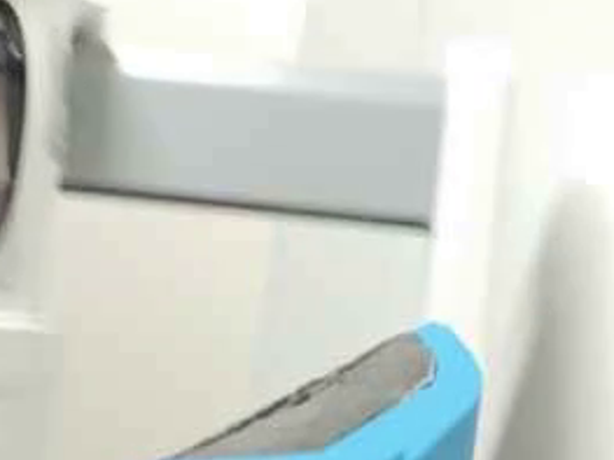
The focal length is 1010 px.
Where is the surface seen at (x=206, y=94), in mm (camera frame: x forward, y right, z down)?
(325, -32, -44)

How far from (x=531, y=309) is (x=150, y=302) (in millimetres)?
839

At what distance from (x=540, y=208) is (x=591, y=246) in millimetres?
32

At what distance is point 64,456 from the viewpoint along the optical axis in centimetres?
115.8

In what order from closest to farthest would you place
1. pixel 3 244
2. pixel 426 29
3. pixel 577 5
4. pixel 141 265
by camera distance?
1. pixel 3 244
2. pixel 577 5
3. pixel 426 29
4. pixel 141 265

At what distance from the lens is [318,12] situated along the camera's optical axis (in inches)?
22.11

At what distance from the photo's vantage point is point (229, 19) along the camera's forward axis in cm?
114.5

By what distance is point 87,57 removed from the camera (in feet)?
1.08

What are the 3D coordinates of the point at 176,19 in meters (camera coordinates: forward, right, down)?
(1.154, -0.149, -0.240)

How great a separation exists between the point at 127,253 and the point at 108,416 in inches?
7.35

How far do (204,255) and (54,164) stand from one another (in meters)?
0.84

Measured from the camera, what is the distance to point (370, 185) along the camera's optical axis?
1.038ft

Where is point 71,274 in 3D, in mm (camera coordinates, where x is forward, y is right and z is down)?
(1169, -272, 51)

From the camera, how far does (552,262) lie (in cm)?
35.0

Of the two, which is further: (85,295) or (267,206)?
(85,295)

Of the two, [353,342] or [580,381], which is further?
[353,342]

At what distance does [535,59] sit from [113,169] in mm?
159

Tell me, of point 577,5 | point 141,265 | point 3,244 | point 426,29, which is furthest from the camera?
point 141,265

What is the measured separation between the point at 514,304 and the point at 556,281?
0.082ft

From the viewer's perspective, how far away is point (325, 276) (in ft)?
1.68

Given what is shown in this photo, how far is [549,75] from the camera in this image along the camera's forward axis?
36.3 cm

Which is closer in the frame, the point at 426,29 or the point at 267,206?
the point at 267,206

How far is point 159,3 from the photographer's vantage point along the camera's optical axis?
115.7 cm
